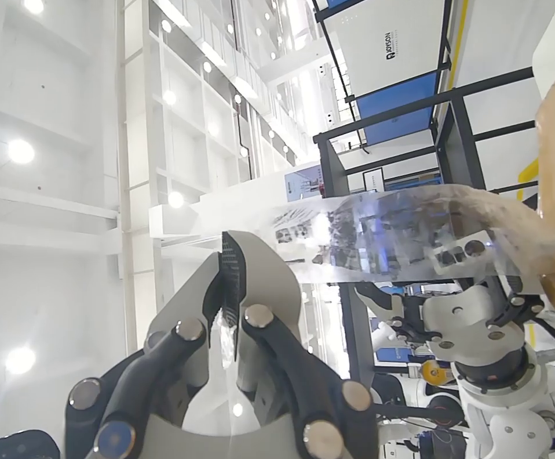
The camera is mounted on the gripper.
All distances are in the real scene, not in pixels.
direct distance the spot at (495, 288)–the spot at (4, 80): 4.66 m
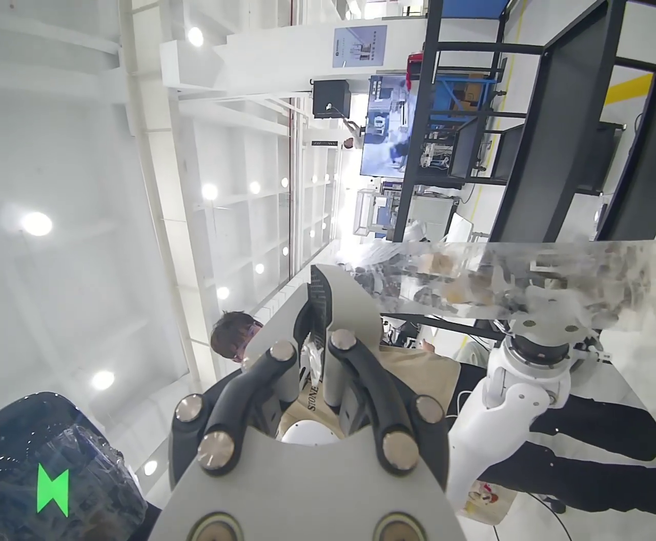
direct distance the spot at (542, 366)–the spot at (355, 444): 0.36 m
